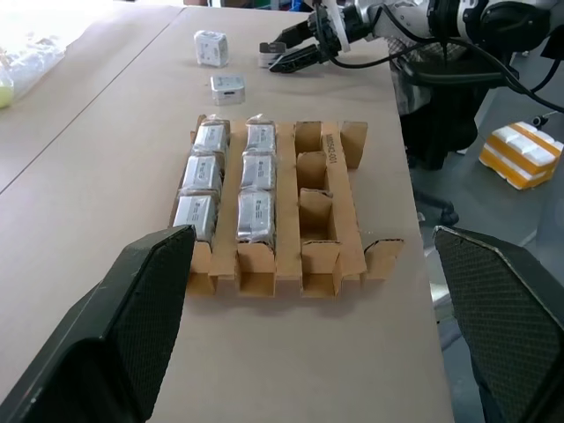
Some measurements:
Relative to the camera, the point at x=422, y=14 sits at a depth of 41 cm.
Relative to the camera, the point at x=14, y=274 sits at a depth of 24 cm.
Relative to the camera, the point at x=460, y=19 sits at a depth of 38 cm.
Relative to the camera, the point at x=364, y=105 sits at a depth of 42 cm.
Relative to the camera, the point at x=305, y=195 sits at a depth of 26 cm.
